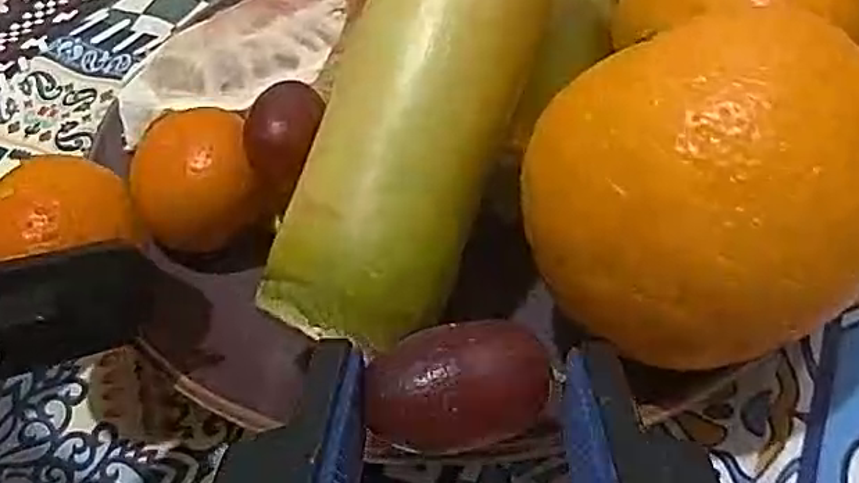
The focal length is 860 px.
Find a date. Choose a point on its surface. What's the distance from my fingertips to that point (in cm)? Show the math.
Where the fingertips would meet: pixel (461, 400), depth ≈ 12.9 cm
Date: pixel (458, 385), depth ≈ 11.7 cm
Ahead = object depth - fingertip depth = 11.7 - 12.9 = -1.2 cm
Right of the fingertips ≈ 0.0 cm
Down from the fingertips ≈ -0.6 cm
Straight-line distance = √(ahead² + right² + down²) = √((-1.2)² + 0.0² + (-0.6)²) = 1.3 cm
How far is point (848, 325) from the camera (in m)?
0.161
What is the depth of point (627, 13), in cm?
19.4
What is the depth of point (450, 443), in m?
0.116
